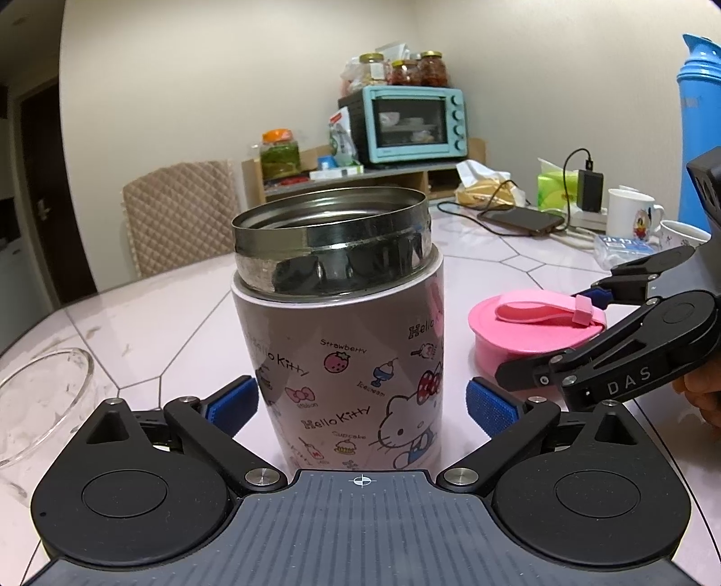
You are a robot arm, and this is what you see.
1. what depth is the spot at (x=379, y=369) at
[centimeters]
11.0 centimeters
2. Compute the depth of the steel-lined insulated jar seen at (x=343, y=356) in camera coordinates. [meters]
0.105 meters
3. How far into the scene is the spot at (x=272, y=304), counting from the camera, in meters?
0.102 meters
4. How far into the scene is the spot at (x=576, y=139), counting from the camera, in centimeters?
82.5 centimeters
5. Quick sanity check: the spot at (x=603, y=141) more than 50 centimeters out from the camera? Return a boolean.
True
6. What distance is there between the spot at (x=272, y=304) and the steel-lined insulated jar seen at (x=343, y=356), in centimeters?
2.7 centimeters
